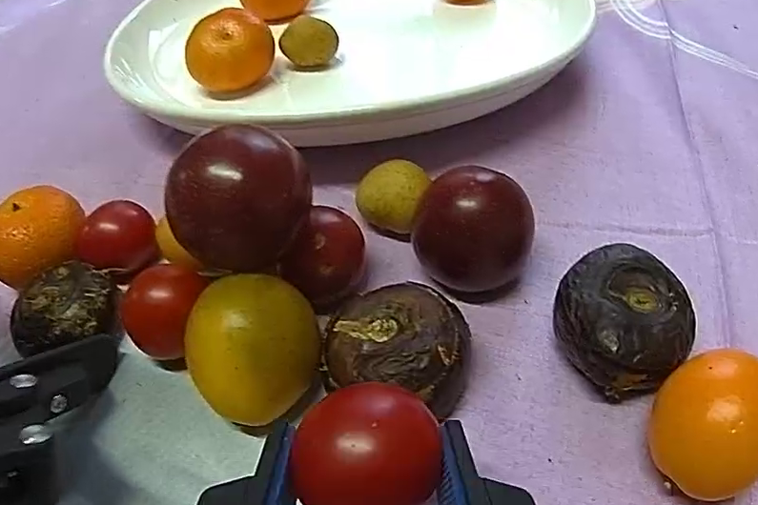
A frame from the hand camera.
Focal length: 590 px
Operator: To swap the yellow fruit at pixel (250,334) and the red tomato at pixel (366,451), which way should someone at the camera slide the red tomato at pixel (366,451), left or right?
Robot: Left
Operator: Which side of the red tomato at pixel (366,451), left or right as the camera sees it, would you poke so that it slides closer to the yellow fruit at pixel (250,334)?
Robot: Right
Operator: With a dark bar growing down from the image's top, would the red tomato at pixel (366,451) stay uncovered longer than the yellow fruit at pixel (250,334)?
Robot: Yes
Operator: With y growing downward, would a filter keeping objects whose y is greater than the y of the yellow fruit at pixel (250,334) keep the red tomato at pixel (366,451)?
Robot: Yes
